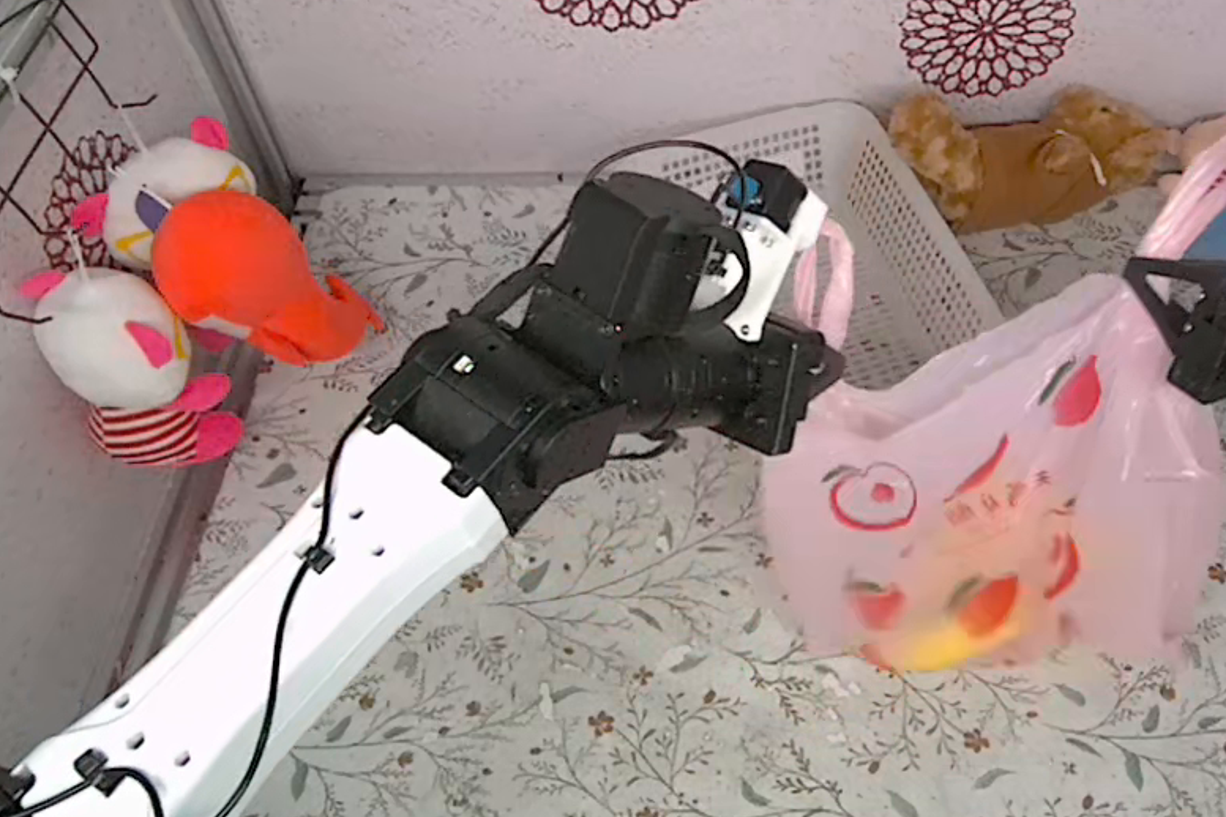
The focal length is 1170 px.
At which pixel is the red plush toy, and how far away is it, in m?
(248, 265), 0.888 m
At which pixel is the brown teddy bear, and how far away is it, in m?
(1091, 144), 1.136 m
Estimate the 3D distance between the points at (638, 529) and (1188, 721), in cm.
45.6
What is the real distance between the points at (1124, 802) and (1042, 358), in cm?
35.0
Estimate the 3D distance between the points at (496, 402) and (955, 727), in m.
0.54
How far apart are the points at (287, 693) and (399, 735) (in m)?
0.51
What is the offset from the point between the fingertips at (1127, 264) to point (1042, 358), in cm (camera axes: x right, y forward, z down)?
-5.1, 0.8, 6.0
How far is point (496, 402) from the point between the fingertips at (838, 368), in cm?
27.1
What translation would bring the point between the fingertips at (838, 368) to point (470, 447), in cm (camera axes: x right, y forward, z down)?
-15.7, -23.8, 1.6
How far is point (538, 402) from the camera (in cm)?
47.8
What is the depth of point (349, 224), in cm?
121.1
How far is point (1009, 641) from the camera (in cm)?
84.7
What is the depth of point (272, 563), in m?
0.45
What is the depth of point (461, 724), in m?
0.88
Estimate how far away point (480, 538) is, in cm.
48.2
